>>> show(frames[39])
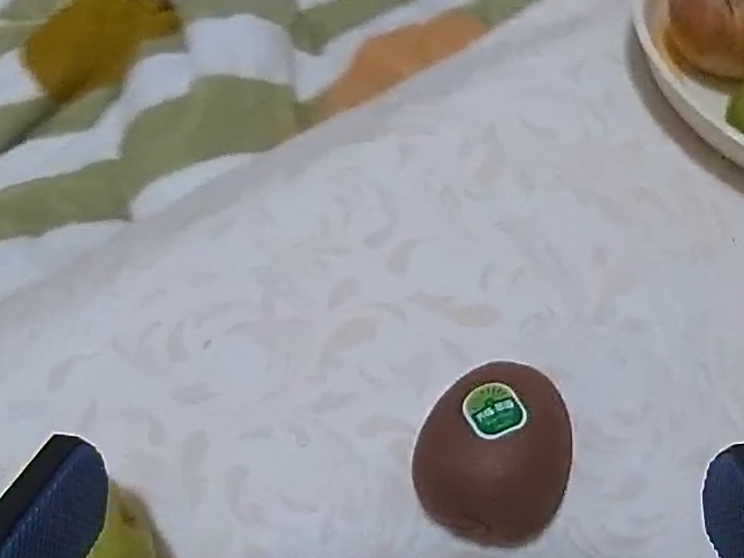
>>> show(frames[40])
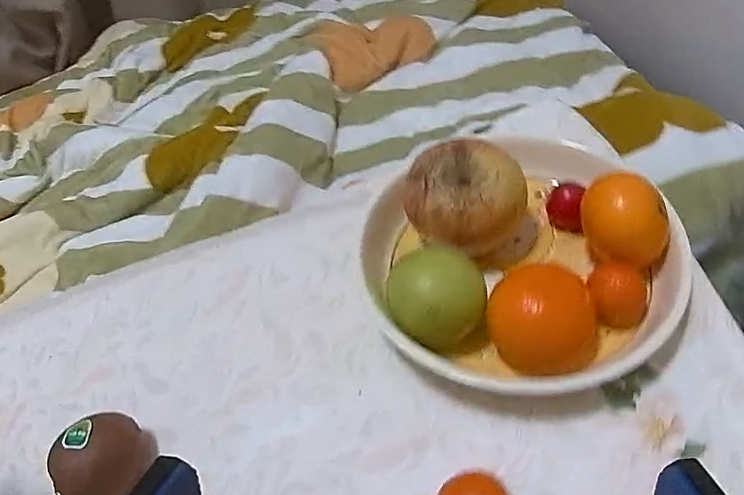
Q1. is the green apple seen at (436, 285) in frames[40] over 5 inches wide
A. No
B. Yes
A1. A. No

